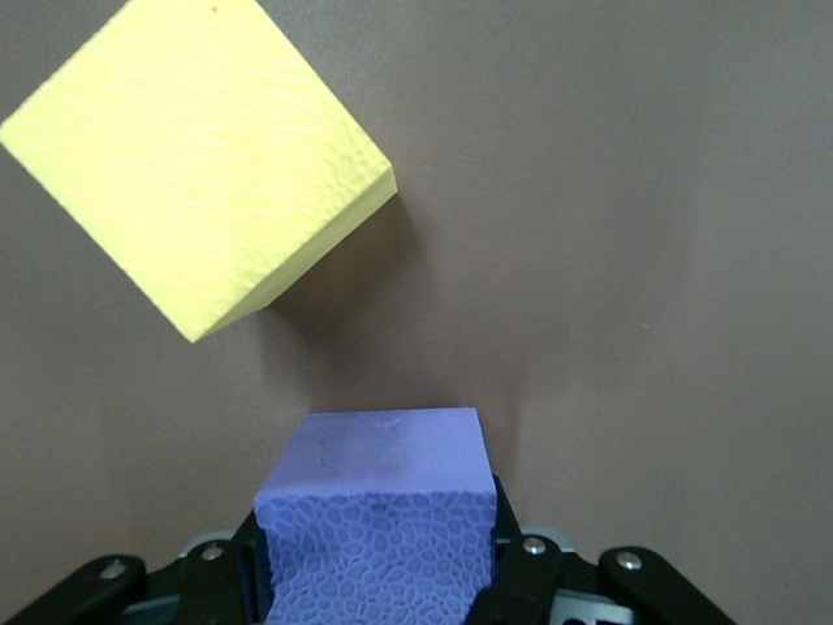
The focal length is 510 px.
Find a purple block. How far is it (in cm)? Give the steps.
Pixel: (378, 501)
Edge pixels: (257, 516), (495, 516)
Span in the image = 495 − 257 = 238 px
Physical span ≈ 5.9 cm
Distance from the camera = focal length × physical span / span in the image = 510 × 5.9 / 238 = 12.6 cm
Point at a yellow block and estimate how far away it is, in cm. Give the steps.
Pixel: (189, 137)
Edge pixels: (102, 248), (302, 57)
Span in the image = √((302 − 102)² + (248 − 57)²) = 277 px
Physical span ≈ 6.1 cm
Distance from the camera = focal length × physical span / span in the image = 510 × 6.1 / 277 = 11.2 cm
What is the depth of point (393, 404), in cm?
18.6
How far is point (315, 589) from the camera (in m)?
0.122
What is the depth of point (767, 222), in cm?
17.7
